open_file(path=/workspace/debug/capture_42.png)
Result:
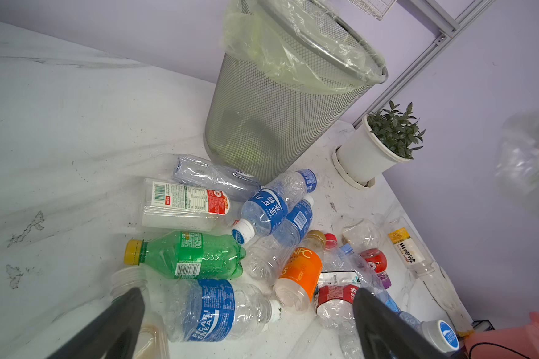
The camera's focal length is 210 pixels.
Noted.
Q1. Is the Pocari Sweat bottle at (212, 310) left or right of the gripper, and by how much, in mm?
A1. Laterally, the Pocari Sweat bottle at (212, 310) lies away from the gripper tips by 43 mm left.

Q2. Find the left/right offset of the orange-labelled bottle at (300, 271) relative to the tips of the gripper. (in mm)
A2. With respect to the gripper tips, the lateral displacement of the orange-labelled bottle at (300, 271) is 84 mm right.

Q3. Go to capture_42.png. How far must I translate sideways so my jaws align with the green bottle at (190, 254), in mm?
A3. Seen from the wrist camera, the green bottle at (190, 254) is offset from the fingertips by 76 mm left.

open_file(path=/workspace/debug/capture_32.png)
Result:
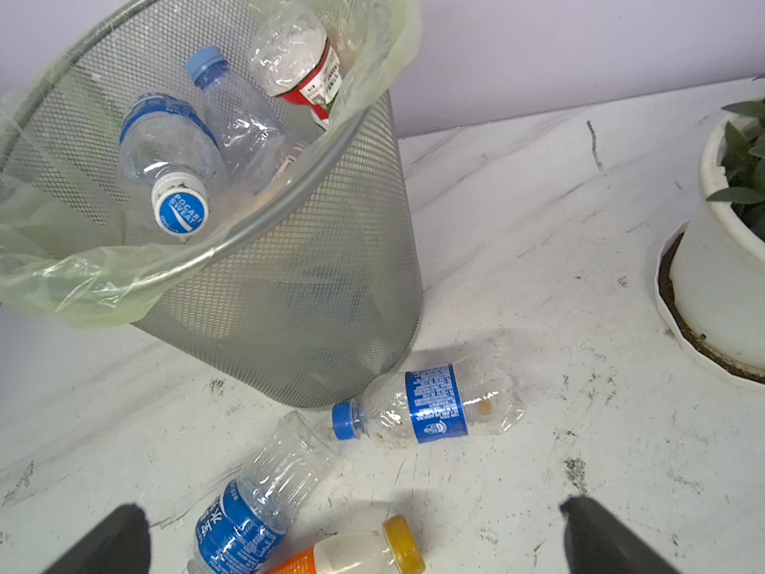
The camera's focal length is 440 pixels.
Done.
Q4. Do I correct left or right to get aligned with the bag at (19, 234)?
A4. To center on the bag at (19, 234), the arm must translate left.

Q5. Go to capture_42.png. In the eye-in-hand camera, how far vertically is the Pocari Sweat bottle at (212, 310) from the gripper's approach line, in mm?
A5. To line the gripper up with the Pocari Sweat bottle at (212, 310) in its own frame, it must move 155 mm down.

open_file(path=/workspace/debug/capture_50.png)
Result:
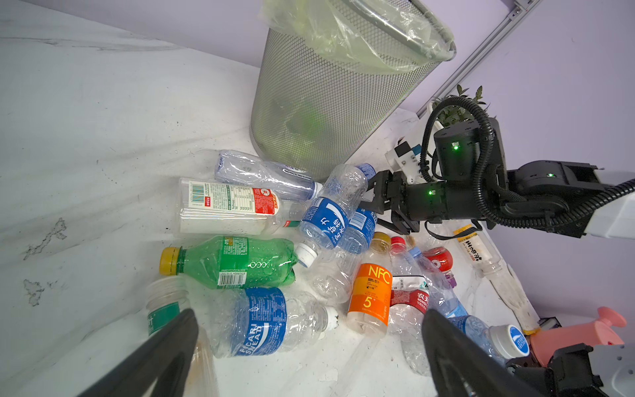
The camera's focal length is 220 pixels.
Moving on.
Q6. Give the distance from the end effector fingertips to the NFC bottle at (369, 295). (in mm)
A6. The NFC bottle at (369, 295) lies roughly 246 mm from the fingertips.

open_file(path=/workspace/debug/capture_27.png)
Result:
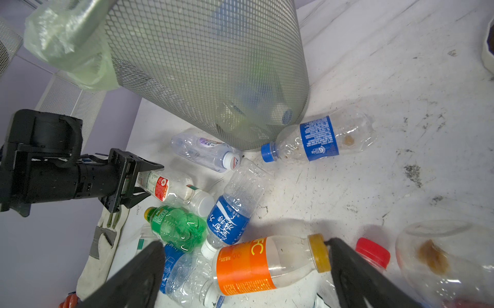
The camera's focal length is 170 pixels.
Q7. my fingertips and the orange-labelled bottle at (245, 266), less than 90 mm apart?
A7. no

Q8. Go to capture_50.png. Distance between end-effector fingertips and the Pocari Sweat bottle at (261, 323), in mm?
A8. The distance separating the Pocari Sweat bottle at (261, 323) from the fingertips is 178 mm.

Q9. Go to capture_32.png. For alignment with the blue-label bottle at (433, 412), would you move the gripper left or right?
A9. Aligning the TCP with the blue-label bottle at (433, 412) requires a shift to the right.

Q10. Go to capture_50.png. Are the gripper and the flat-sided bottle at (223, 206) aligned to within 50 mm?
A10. no

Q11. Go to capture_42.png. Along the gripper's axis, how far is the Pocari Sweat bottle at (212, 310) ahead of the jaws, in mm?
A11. Ignoring sideways offset, the Pocari Sweat bottle at (212, 310) is ahead of the fingertips along the tool axis by 98 mm.

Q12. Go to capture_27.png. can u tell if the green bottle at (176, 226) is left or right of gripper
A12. The side of the gripper that the green bottle at (176, 226) is on is the left.

